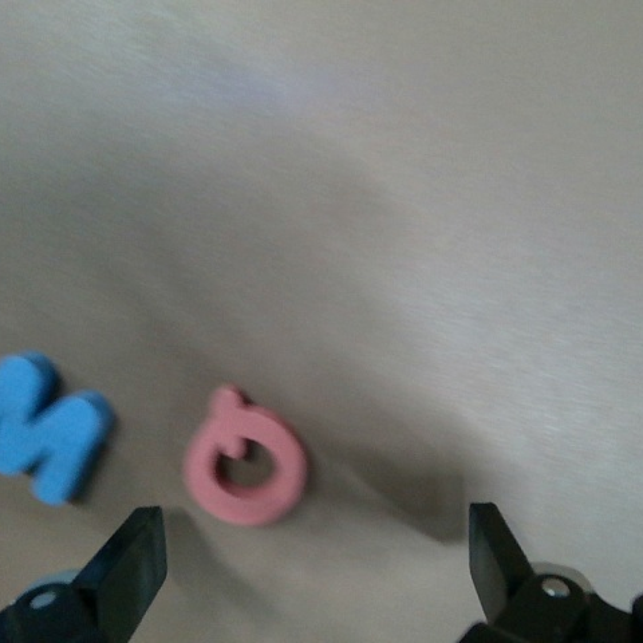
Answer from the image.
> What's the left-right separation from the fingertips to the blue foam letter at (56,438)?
left by 72 mm
